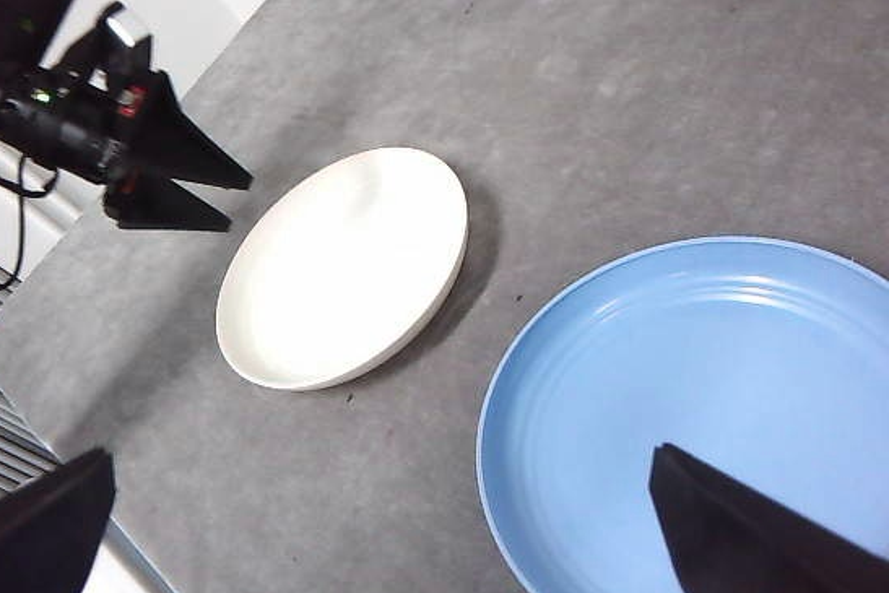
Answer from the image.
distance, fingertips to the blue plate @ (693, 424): 254 millimetres
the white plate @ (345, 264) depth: 524 millimetres
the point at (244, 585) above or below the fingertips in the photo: below
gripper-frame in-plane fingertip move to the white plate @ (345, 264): left 26 millimetres, down 98 millimetres
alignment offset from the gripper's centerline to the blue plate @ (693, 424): right 140 millimetres, down 104 millimetres
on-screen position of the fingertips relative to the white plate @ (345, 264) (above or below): below
